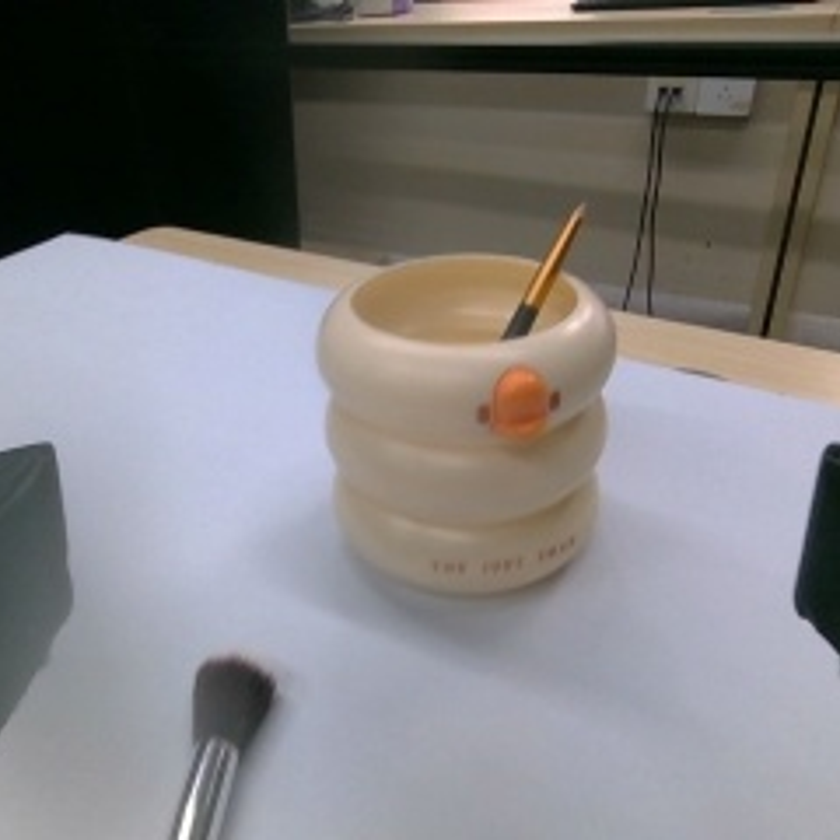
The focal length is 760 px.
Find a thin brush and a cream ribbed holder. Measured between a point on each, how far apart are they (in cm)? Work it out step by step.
Thin brush: pixel (232, 684), depth ≈ 23.4 cm
Cream ribbed holder: pixel (463, 411), depth ≈ 23.1 cm
Gap across the image ≈ 11.0 cm
Depth gap = 23.4 - 23.1 = 0.3 cm
Total distance = √(gap across the image² + depth gap²) = √(11.0² + 0.3²) = 11.0 cm
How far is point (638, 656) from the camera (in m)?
0.252
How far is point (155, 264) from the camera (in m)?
0.606
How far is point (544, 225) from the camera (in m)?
1.611
